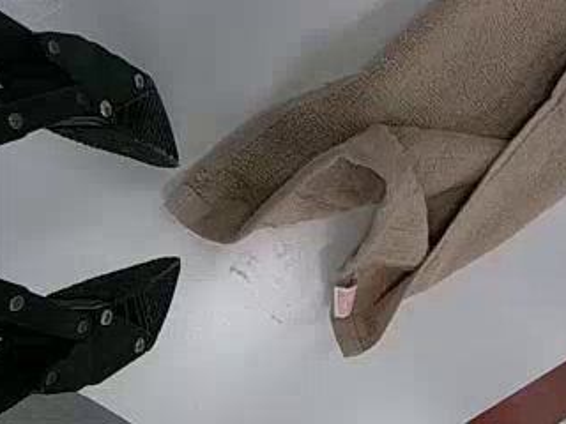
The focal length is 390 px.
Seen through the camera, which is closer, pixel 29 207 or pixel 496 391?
pixel 29 207

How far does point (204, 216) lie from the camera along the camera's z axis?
21.7 cm

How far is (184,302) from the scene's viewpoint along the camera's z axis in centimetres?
25.2

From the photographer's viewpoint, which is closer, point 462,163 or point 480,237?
point 462,163

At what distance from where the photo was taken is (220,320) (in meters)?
0.26

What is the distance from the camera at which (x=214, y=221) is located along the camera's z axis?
0.22 meters

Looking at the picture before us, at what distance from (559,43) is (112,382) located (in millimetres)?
355

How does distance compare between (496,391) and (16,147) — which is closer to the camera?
(16,147)

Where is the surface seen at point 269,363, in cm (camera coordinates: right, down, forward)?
(-1.0, 11.4, 29.1)

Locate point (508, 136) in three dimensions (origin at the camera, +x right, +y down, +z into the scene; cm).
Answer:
(14.4, -4.8, 23.3)

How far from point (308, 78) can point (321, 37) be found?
0.02 meters

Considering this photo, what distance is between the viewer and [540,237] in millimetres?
294

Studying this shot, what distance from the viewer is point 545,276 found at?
0.32m

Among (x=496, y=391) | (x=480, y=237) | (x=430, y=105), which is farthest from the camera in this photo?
(x=496, y=391)

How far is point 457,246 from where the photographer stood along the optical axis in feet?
0.80

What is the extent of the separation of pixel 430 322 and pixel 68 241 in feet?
0.87

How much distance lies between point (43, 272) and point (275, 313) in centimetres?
14.2

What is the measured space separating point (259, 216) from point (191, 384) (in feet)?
0.52

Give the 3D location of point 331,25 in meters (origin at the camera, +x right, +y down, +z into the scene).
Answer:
(0.026, -0.099, 0.201)

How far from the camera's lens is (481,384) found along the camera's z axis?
36.5 cm

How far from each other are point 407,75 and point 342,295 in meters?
0.14

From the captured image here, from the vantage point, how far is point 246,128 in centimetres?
21.8

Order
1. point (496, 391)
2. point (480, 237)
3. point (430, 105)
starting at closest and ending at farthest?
point (430, 105) < point (480, 237) < point (496, 391)
